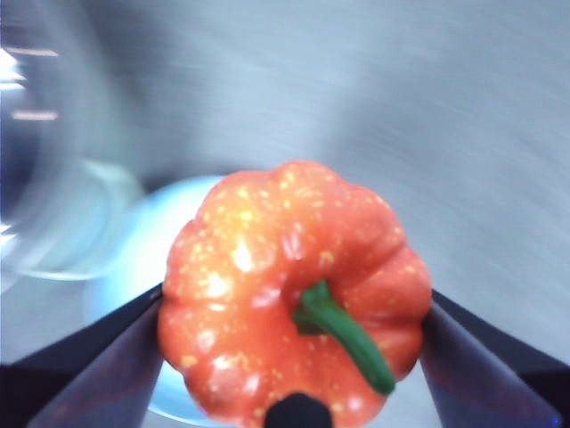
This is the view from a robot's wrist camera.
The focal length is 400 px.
Camera distance of the surface at (x=361, y=390)? (in inches) Answer in a sentence.

The surface at (x=361, y=390) sits about 3.8 in away.

Camera distance of the surface at (x=475, y=135)? (in inches) Answer in a sentence.

The surface at (x=475, y=135) sits about 15.9 in away.

Camera distance of the surface at (x=159, y=185)? (in inches) Answer in a sentence.

The surface at (x=159, y=185) sits about 13.8 in away.

Camera distance of the surface at (x=460, y=354)? (in inches) Answer in a sentence.

The surface at (x=460, y=354) sits about 4.2 in away.

